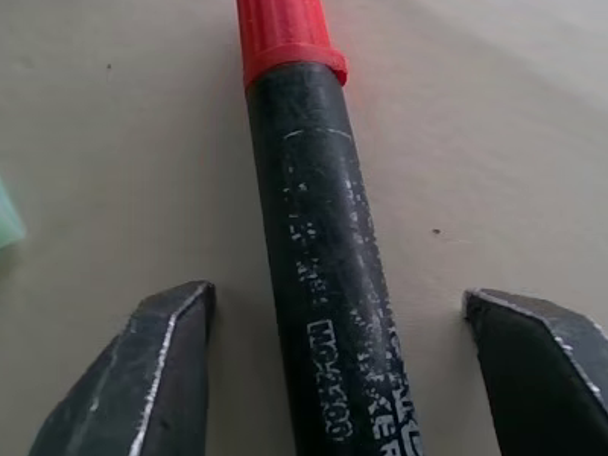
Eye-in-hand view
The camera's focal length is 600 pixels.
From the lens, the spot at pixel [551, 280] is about 4 inches away.
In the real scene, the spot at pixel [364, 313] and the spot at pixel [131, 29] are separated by 3 inches, point to point.
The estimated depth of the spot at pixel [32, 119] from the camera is 5 inches.
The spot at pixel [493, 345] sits 4 inches from the camera.
